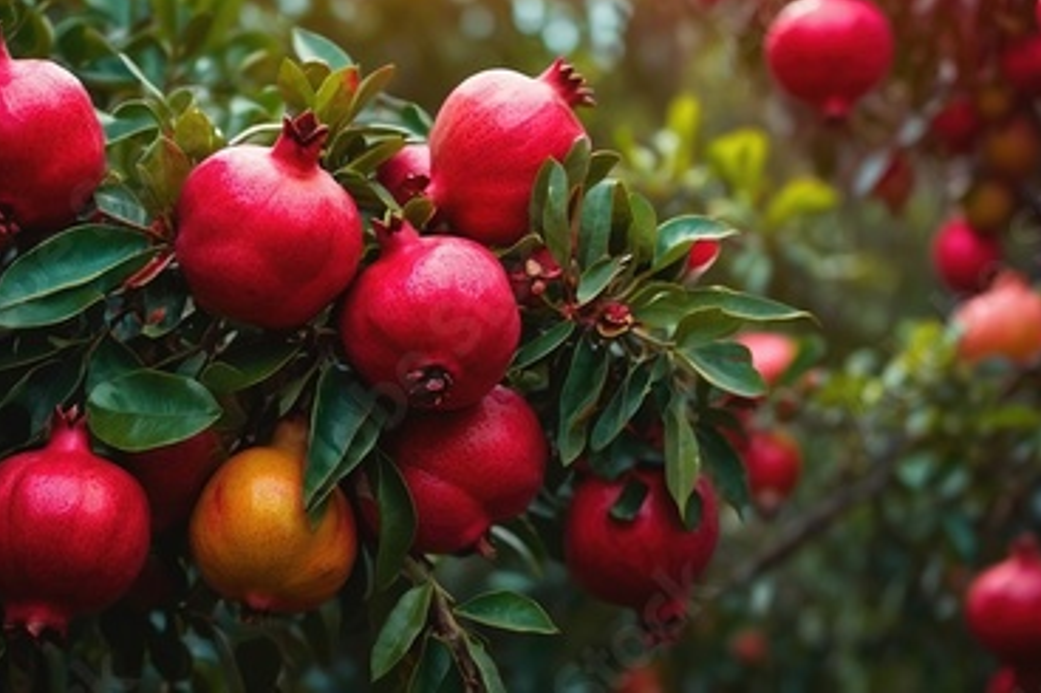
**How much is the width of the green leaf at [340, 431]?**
Roughly 3.1 cm

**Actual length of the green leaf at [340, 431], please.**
Roughly 6.6 cm

